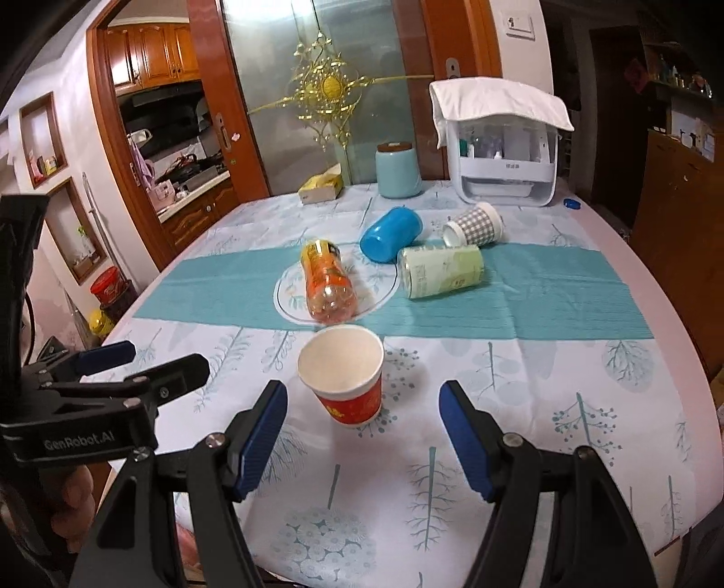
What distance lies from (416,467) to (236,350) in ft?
0.900

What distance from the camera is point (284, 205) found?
765mm

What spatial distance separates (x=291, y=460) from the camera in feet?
0.755

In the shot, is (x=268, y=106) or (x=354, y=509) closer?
(x=354, y=509)

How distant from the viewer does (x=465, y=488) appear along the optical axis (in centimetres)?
18.6

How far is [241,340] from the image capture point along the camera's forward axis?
364 mm

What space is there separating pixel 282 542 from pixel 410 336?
0.856 ft

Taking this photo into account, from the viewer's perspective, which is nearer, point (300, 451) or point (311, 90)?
point (300, 451)

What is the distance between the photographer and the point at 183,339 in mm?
387

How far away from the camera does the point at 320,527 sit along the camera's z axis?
0.179 m

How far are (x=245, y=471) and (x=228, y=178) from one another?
7.095 ft

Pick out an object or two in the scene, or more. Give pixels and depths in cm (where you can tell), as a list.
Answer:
- cabinets (149, 52)
- red cup (346, 382): 20.1 cm

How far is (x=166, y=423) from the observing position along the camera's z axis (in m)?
0.272

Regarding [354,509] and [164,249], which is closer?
[354,509]

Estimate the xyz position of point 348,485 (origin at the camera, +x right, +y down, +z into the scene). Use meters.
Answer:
(-0.012, 0.151, 0.207)

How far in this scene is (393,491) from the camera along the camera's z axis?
197 millimetres

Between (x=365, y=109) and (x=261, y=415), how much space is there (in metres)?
0.853

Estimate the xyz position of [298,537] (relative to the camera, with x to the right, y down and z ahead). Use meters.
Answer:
(-0.054, 0.191, 0.173)
